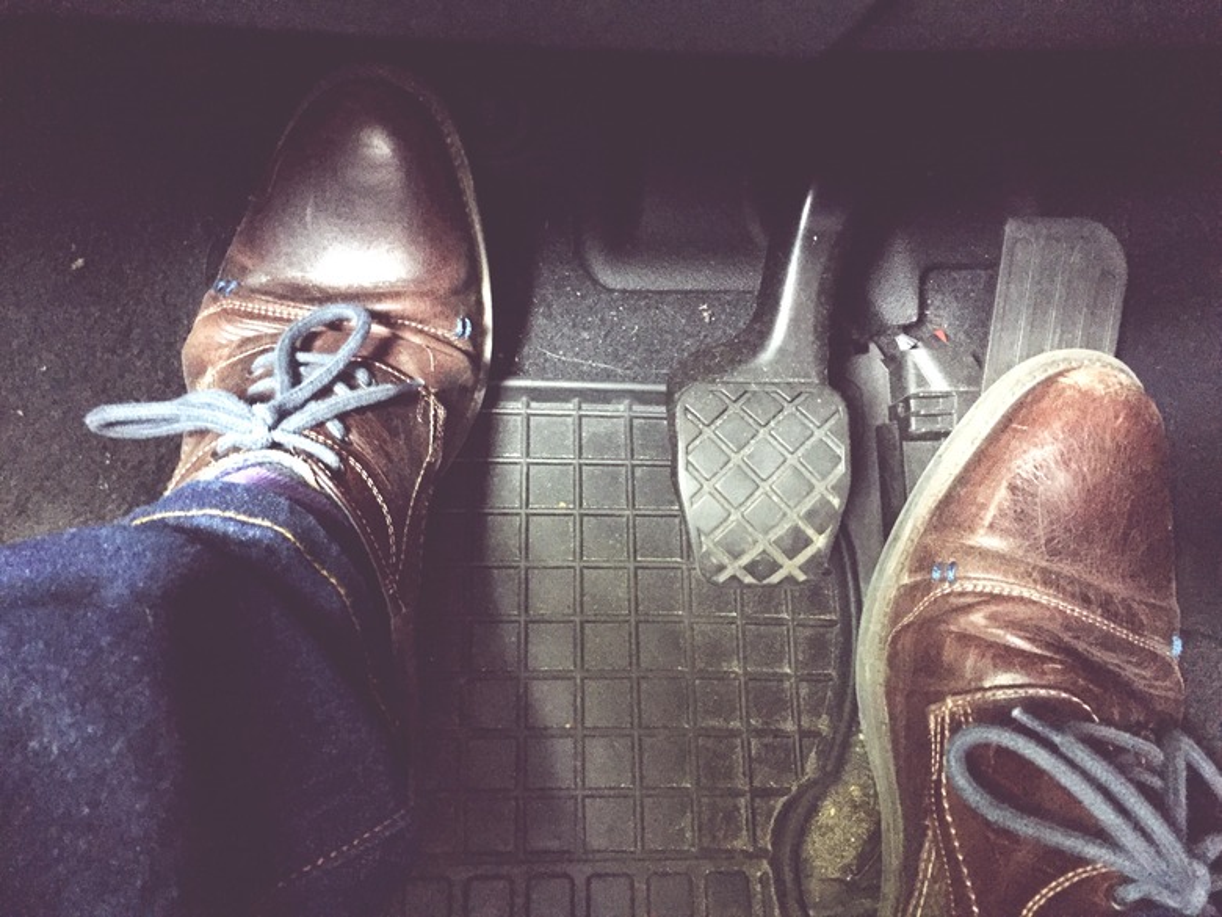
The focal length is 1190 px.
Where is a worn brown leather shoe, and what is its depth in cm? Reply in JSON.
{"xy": [345, 318], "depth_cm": 41.9}
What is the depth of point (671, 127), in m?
0.470
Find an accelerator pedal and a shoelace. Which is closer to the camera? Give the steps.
Accelerator pedal: at (1055, 292), depth ≈ 46.6 cm
Shoelace: at (270, 395), depth ≈ 40.5 cm
Comparison: 40.5 < 46.6
Answer: shoelace
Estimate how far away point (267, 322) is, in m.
0.428
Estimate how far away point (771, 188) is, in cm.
47.1
